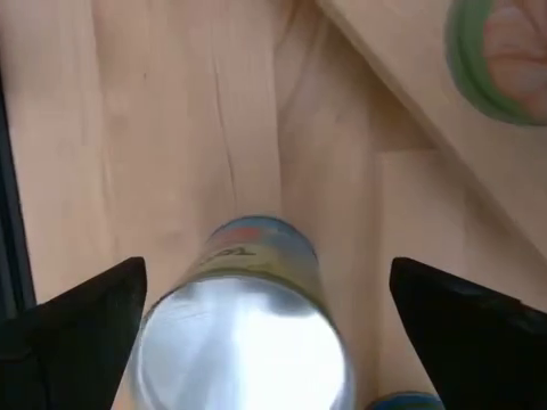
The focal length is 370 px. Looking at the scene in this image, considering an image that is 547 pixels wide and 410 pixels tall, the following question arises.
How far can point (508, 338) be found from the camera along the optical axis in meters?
0.07

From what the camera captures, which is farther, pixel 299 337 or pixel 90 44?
pixel 90 44

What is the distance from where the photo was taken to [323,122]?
0.622 feet

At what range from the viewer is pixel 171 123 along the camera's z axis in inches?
7.46

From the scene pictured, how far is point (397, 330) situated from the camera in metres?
0.21

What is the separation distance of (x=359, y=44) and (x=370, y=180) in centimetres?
7.0

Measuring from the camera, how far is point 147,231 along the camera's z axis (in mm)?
199

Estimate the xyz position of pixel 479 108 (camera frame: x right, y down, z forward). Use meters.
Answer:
(0.077, -0.036, 0.146)

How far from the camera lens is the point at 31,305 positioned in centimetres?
20.6

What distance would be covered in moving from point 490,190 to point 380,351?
106mm

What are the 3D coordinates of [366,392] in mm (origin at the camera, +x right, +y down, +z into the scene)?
(52, 106, 213)

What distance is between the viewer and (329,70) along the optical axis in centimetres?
18.6

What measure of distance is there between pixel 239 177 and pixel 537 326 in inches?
5.71

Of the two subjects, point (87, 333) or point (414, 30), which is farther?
point (414, 30)

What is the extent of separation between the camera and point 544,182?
15.4 cm

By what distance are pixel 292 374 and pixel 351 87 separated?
13.8 centimetres

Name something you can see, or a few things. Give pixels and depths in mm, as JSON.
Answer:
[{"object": "silver-topped can", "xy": [242, 341], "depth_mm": 106}]

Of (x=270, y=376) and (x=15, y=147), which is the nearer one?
(x=270, y=376)
